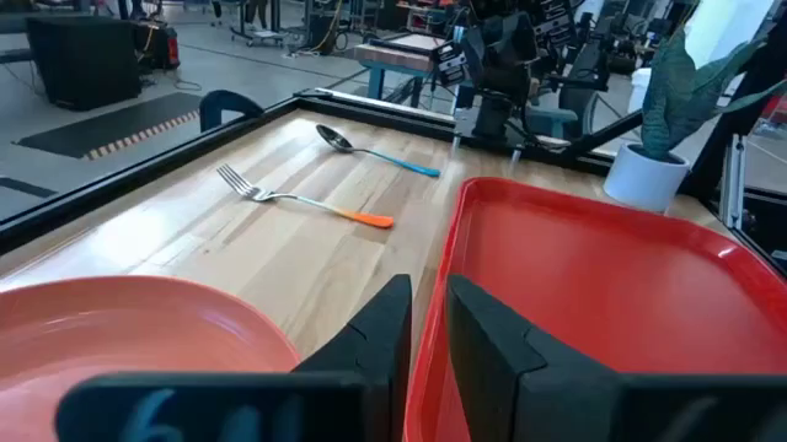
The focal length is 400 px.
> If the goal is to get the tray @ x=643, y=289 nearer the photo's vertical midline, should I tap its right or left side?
Right.
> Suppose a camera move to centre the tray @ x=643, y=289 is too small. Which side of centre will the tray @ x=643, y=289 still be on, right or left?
Right.
